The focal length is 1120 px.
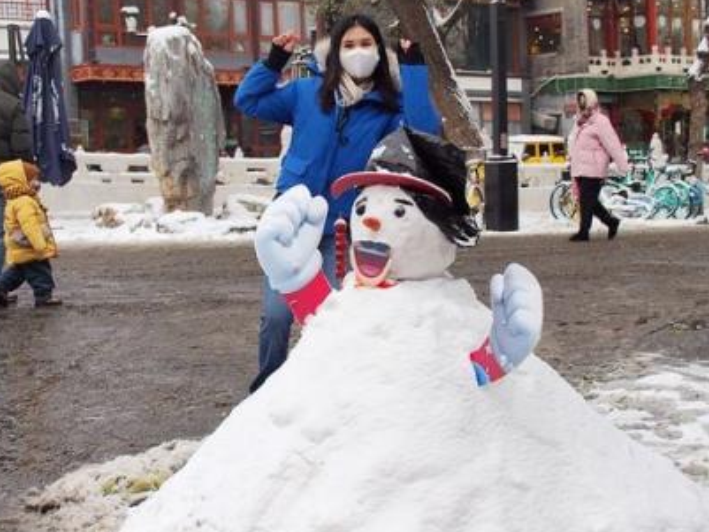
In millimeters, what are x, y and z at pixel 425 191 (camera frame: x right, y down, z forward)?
(195, -205, 3084)

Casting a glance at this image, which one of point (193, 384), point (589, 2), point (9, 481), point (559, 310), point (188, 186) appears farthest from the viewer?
point (589, 2)

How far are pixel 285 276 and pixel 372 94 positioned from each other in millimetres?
1026

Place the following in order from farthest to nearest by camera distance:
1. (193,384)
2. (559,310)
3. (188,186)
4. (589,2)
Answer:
1. (589,2)
2. (188,186)
3. (559,310)
4. (193,384)

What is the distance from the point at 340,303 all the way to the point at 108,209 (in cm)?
1397

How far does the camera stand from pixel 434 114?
13.1 ft

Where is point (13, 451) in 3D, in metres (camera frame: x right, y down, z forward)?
(-1.34, 0.73, 4.40)

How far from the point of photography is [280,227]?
3.25 meters

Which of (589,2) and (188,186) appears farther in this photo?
(589,2)

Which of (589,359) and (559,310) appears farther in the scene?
(559,310)

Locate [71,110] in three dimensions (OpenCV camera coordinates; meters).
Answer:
(-7.20, -3.96, 28.60)

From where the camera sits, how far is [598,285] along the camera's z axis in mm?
9025

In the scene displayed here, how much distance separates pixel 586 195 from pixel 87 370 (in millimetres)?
8495

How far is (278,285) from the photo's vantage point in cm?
328

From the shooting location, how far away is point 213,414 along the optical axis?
488 cm

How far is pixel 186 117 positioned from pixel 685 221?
7.77m

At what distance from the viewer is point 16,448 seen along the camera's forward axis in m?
4.45

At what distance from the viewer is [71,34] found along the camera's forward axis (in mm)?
28766

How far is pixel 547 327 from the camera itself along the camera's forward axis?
6.91 meters

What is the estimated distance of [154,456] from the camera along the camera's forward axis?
4.00m

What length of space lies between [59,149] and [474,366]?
11.0m

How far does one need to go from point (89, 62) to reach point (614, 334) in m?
24.0
